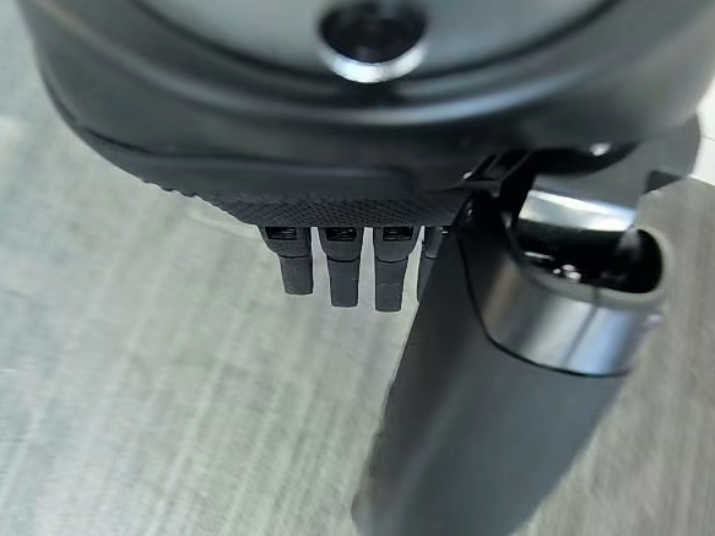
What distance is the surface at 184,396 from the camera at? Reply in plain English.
From the look of it, the surface at 184,396 is 21.8 inches from the camera.

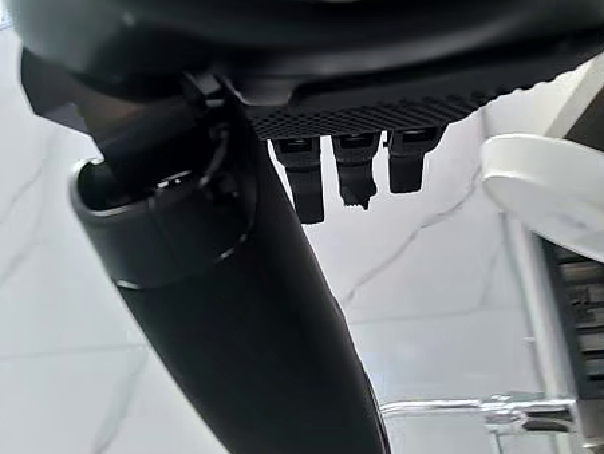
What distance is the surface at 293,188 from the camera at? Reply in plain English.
From the look of it, the surface at 293,188 is 6.7 inches from the camera.

